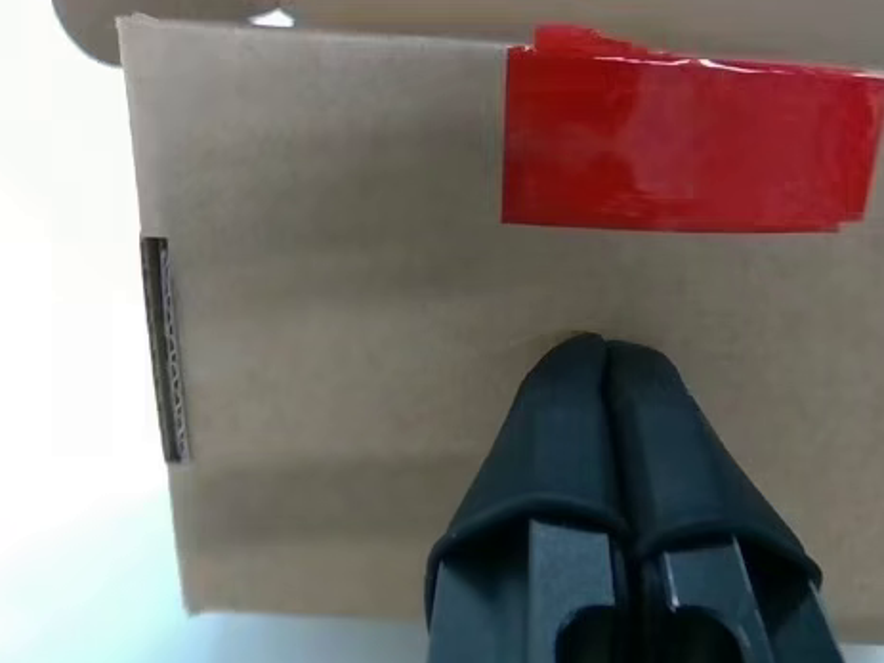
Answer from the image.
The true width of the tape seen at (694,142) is 2.1 centimetres.
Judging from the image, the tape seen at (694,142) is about 4.7 centimetres long.
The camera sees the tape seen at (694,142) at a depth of 9.3 centimetres.
